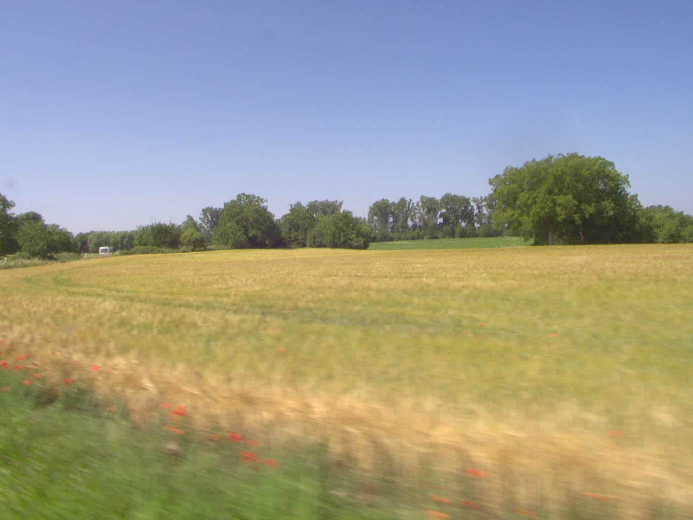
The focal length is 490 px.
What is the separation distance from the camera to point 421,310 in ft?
37.9

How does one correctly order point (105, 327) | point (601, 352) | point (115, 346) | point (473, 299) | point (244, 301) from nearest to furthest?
point (115, 346) → point (601, 352) → point (105, 327) → point (473, 299) → point (244, 301)

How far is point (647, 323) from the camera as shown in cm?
972

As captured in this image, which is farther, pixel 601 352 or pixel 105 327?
pixel 105 327

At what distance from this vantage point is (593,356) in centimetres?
751

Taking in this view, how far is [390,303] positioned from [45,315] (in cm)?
879

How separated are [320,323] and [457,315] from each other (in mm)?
2946

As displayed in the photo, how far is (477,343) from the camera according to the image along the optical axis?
26.5 ft

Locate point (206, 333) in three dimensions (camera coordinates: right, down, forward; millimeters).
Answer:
(-2638, 1326, 9081)

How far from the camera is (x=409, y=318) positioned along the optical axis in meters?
11.0

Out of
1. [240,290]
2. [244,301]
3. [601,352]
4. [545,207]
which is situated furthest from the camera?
[545,207]

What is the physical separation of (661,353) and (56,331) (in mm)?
9718

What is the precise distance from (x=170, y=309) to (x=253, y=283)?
283 inches

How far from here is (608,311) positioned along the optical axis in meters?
11.2

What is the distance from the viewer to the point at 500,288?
15304mm

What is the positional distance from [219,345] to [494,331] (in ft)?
16.4

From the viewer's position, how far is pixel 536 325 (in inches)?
390

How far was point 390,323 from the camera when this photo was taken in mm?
10431

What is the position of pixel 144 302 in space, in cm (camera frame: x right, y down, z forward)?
(-626, 125, 1477)

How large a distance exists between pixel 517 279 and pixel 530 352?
12581mm

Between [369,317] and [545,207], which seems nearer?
[369,317]

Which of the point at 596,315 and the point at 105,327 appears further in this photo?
the point at 596,315

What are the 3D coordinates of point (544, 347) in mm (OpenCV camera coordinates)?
(3111, 1332, 7986)
